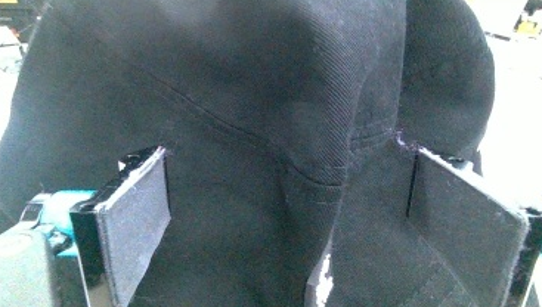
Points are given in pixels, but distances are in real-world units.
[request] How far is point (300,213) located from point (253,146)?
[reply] Around 1.4 inches
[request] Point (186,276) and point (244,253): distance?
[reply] Around 0.9 inches
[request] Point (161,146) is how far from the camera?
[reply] Around 3.9 inches
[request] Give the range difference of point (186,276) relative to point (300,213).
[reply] Around 1.1 inches
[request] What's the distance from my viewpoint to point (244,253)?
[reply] Around 4.8 inches
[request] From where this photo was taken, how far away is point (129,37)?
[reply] Around 4.2 inches
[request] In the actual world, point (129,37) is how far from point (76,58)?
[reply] Around 0.8 inches
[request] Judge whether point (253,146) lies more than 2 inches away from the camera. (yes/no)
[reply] Yes
